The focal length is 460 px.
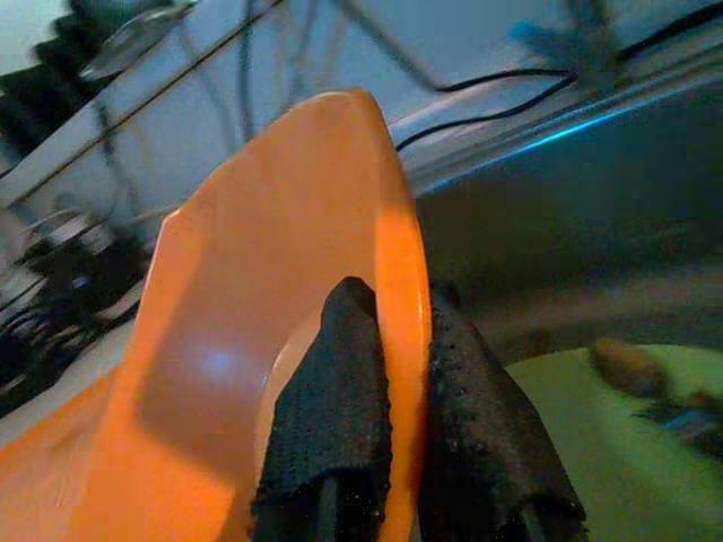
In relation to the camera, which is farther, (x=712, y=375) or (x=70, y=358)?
(x=70, y=358)

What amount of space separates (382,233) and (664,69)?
354mm

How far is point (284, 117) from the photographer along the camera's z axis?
14.4 cm

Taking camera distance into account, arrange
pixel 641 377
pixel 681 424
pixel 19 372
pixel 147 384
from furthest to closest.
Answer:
pixel 19 372 → pixel 641 377 → pixel 681 424 → pixel 147 384

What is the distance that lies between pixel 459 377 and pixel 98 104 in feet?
2.067

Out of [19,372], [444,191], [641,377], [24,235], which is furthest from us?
[24,235]

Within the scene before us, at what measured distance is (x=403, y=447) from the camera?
65 millimetres

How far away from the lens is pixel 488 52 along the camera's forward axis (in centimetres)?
40.7

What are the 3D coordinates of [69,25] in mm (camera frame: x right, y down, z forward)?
(-388, -322, 592)

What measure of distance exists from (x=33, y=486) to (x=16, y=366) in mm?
258

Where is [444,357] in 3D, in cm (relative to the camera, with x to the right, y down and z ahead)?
(1.2, 1.3, 6.7)

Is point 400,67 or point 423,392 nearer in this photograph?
point 423,392

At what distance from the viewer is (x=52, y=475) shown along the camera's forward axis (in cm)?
31.5

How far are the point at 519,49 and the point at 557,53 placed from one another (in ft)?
0.260

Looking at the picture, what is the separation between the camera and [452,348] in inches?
2.67

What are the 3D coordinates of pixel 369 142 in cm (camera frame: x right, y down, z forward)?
(0.2, -3.0, 10.9)

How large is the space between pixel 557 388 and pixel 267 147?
0.302 meters

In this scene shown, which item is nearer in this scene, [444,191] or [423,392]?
[423,392]

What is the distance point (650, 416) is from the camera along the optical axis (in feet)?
0.990

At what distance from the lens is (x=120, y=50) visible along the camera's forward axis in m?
0.466

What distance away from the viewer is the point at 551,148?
35.7 centimetres

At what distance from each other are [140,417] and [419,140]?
37.4 centimetres

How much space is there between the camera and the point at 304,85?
481 mm
